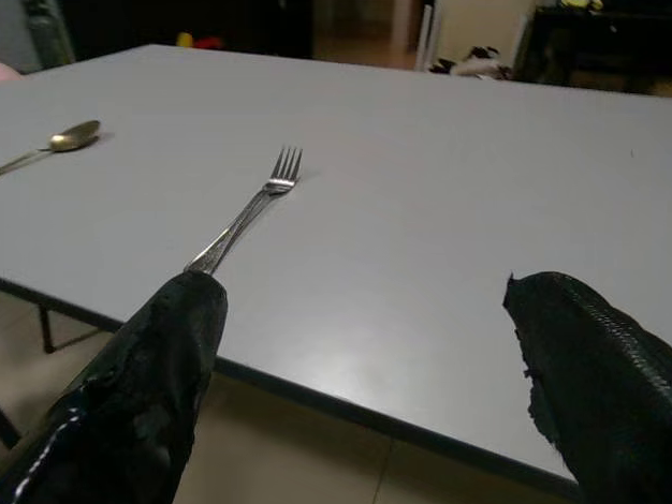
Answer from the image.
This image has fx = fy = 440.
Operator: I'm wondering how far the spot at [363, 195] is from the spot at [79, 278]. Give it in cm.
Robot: approximately 22.8 cm
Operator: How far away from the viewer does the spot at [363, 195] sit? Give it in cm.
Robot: approximately 38.7 cm
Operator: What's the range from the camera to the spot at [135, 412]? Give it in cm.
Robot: approximately 6.5 cm
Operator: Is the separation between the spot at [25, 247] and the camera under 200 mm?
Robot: no
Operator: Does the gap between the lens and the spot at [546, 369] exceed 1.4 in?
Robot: yes
